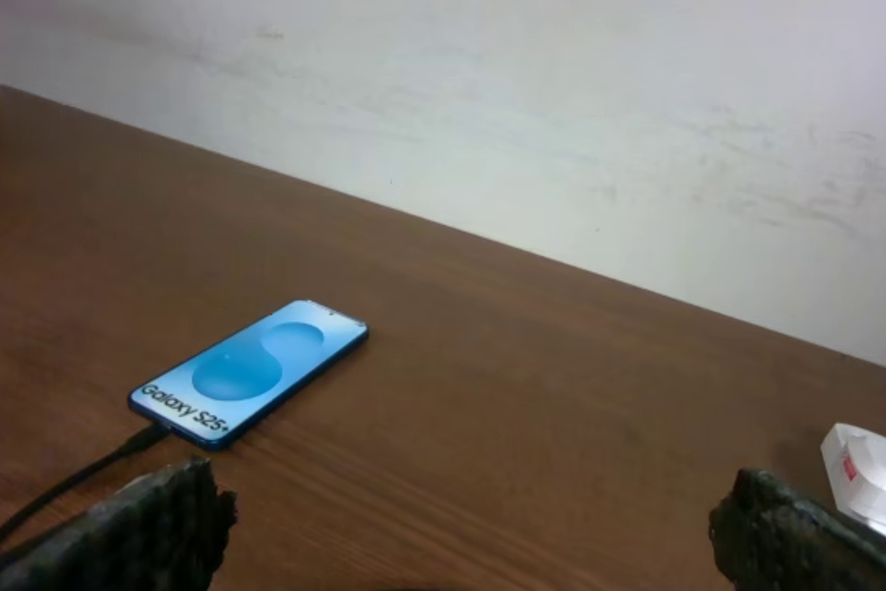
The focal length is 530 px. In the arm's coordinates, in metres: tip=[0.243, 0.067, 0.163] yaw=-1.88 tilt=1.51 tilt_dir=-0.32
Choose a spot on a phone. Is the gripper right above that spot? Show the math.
Phone: pixel (217, 393)
Going straight down, the gripper lands: below the picture
Error right in the picture ≈ -0.143 m
Error up in the picture ≈ 0.203 m
Picture right, in the arm's axes = (cos(yaw), sin(yaw)) = (cos(-1.88), sin(-1.88)) = (-0.304, -0.953)
Picture up, in the arm's axes = (-sin(yaw), cos(yaw)) = (0.953, -0.304)
Move = error right × picture right + error up × picture up = -0.143 × (-0.304, -0.953) + 0.203 × (0.953, -0.304) = (0.237, 0.075) m
Goal = tip + move = (0.243, 0.067) + (0.237, 0.075) = (0.480, 0.142) m
Distance to move = √(0.237² + 0.075²) = 0.249 m
Lined up (within 0.02 m)? 0.249 ≥ 0.02, so no
